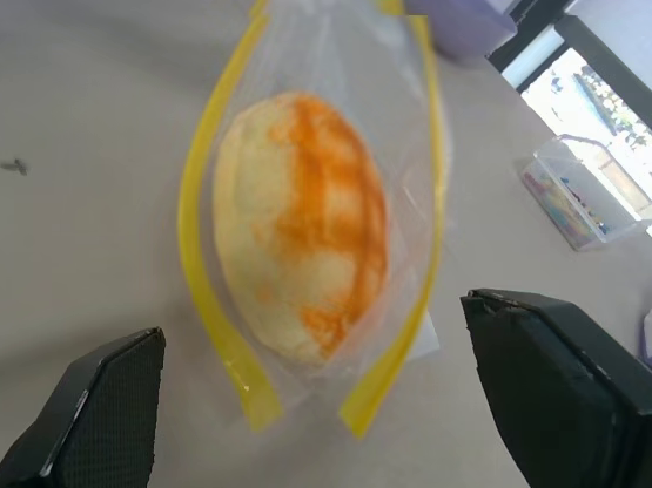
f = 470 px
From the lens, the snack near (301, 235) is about 14 cm away.
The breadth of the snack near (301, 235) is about 6 cm.
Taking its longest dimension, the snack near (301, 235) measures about 9 cm.
